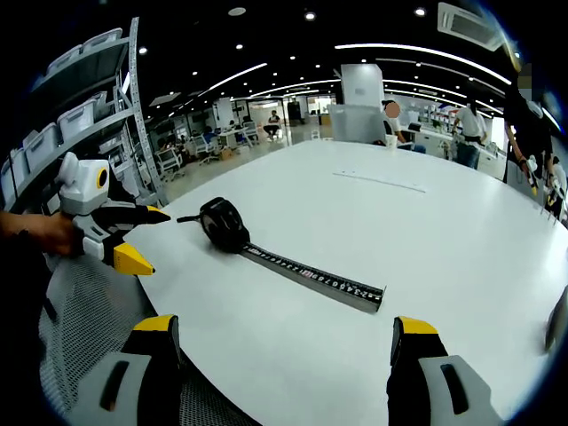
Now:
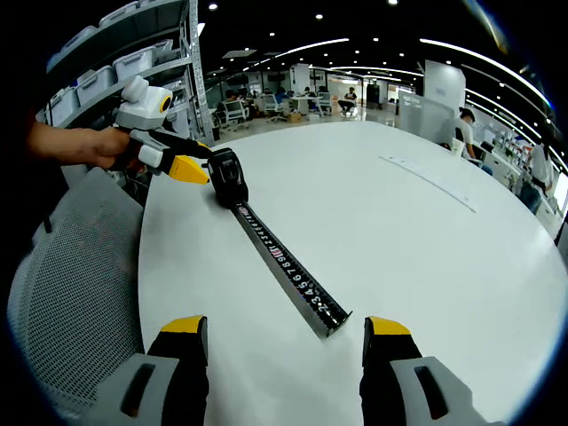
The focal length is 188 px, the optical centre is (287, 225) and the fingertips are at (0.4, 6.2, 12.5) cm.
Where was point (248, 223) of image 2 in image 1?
[265, 260]
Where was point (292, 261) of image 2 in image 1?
[323, 274]
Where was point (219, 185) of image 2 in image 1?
[221, 234]
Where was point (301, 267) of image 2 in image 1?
[333, 276]
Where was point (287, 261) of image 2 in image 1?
[320, 276]
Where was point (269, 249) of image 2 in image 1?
[300, 274]
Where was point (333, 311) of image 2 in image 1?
[373, 293]
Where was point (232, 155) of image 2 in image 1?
[228, 204]
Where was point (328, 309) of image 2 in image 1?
[369, 293]
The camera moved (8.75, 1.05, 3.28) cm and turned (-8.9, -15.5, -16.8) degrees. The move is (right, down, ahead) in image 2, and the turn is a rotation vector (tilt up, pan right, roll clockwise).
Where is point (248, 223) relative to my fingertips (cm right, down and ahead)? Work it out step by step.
Match in image 1: (265, 260)
Lens distortion: small
Without the rotation = (265, 260) rotated by (8.9, 15.5, 16.8) degrees = (311, 230)
Parallax in x = 311 − 248 = 63 px
Pixels from centre = 311 − 287 = 24 px
Depth = (focal length × move right − pixels from centre × move ahead) / parallax = (188 × 8.75 − 24 × 3.28) / 63 = (1645 − 78.72) / 63 = 1566.28 / 63 = 24.9 cm
Right of the camera ≈ -5.3 cm
Down from the camera ≈ -0.3 cm
From the fingertips = (right, down, depth) − fingertips = (-5.3, -0.3, 24.9) − (0.4, 6.2, 12.5) = (-5.7, -6.5, 12.4) cm
Is that point where the fingertips would close? no
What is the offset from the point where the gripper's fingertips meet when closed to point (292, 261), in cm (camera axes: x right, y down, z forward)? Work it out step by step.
Match in image 1: (323, 274)
Lens distortion: small
Without the rotation = (323, 274) rotated by (8.9, 15.5, 16.8) degrees = (364, 263)
Parallax in x = 364 − 292 = 72 px
Pixels from centre = 364 − 287 = 77 px
Depth = (focal length × move right − pixels from centre × move ahead) / parallax = (188 × 8.75 − 77 × 3.28) / 72 = (1645 − 252.56) / 72 = 1392.44 / 72 = 19.3 cm
Right of the camera = (x − centre x) × depth / focal length = (292 − 287) × 19.3 / 188 = 0.5 cm
Down from the camera = (y − centre y) × depth / focal length = (261 − 225) × 19.3 / 188 = 3.7 cm
From the fingertips = (right, down, depth) − fingertips = (0.5, 3.7, 19.3) − (0.4, 6.2, 12.5) = (0.1, -2.5, 6.8) cm
Is that point where the fingertips would close? no
